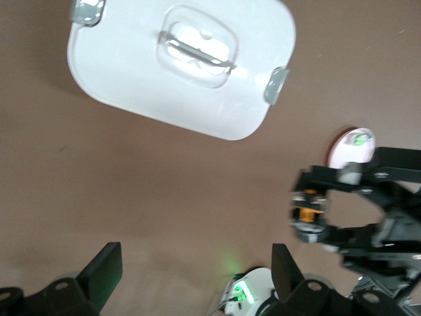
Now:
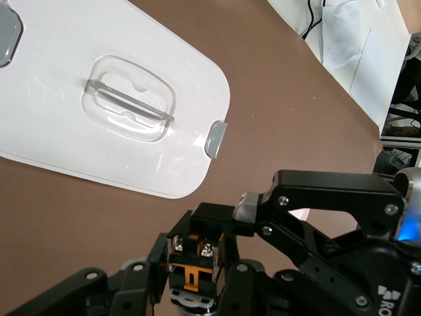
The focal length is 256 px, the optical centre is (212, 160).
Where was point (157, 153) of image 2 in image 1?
[219, 99]
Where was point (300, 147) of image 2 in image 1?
[370, 92]
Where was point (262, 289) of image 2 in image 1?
on the gripper
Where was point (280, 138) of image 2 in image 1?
[348, 82]
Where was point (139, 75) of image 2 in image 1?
[205, 23]
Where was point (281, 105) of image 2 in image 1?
[355, 43]
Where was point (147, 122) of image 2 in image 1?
[211, 70]
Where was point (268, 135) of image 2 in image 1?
[335, 78]
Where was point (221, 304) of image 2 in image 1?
on the gripper
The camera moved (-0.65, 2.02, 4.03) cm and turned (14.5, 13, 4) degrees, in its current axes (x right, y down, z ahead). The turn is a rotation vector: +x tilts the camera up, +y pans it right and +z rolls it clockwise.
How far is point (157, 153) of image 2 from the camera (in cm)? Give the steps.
In image 1: (219, 99)
Lens distortion: small
Corrected for the turn = (219, 99) rotated by (-14.5, -13, -4) degrees = (159, 166)
Disparity in y = 166 − 153 = 13 px
Pixels from centre = 166 − 160 = 6 px
Depth = (focal length × move down − pixels from centre × move ahead) ÷ disparity = (256 × 2.02 − 6 × 4.03) ÷ 13 = (517.12 − 24.18) ÷ 13 = 492.94 ÷ 13 = 37.9 cm
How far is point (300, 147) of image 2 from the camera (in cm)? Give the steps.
In image 1: (370, 92)
Lens distortion: small
Corrected for the turn = (370, 92) rotated by (-14.5, -13, -4) degrees = (292, 154)
Disparity in x = 292 − 300 = -8 px, too small to triangulate
Depth ≈ 83.7 cm
